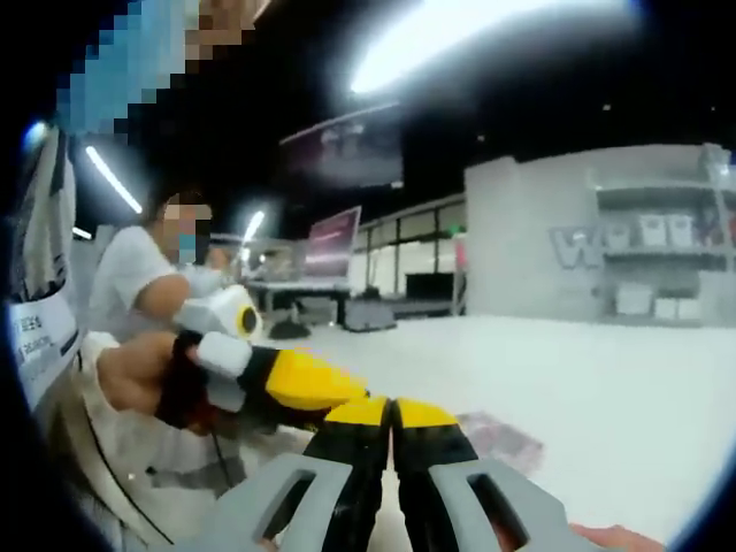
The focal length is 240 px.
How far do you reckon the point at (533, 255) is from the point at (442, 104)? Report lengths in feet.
7.9 feet.

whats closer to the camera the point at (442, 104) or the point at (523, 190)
The point at (442, 104).

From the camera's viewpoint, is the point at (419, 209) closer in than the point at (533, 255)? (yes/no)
No.

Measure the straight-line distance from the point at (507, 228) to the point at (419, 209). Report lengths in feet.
6.5 feet.

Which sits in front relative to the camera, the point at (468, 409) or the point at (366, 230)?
The point at (468, 409).

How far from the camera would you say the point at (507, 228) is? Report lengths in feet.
11.0 feet.

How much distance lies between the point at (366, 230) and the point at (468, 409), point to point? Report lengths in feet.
18.8 feet.

